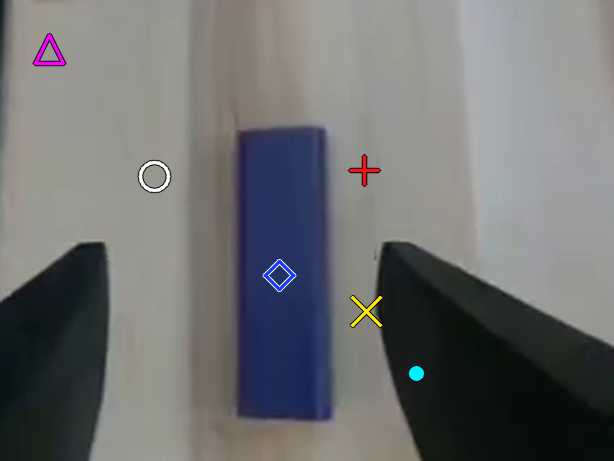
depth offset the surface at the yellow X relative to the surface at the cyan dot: 11.1 centimetres
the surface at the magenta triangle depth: 22.9 centimetres
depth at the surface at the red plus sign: 21.5 centimetres
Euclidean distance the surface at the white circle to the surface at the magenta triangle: 5.7 centimetres
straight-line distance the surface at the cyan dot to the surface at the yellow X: 11.1 centimetres
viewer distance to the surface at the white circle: 22.0 centimetres
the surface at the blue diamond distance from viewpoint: 20.0 centimetres
